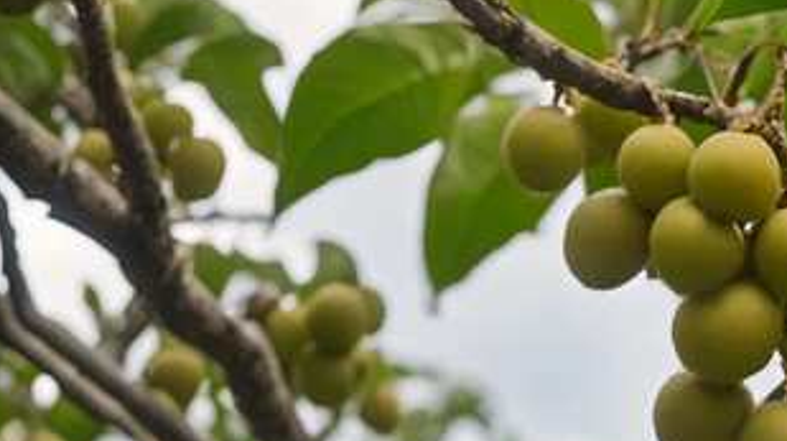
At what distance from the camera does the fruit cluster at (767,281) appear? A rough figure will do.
Approximately 421 millimetres.

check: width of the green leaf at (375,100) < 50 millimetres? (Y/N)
Y.

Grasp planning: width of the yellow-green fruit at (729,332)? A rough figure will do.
Approximately 21 millimetres.

